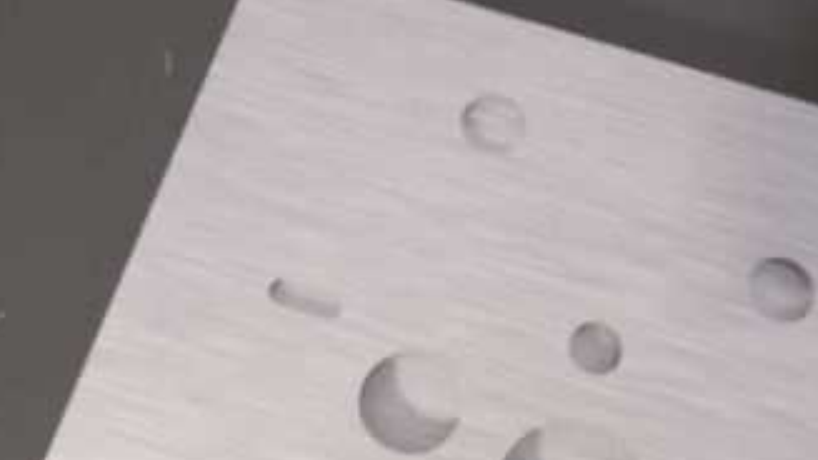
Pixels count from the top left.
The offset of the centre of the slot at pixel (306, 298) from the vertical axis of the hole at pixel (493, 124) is 6.2 cm.
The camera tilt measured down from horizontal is 73 degrees.
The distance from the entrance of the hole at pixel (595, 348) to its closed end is 0.8 cm.
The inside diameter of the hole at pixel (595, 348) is 1.2 cm.
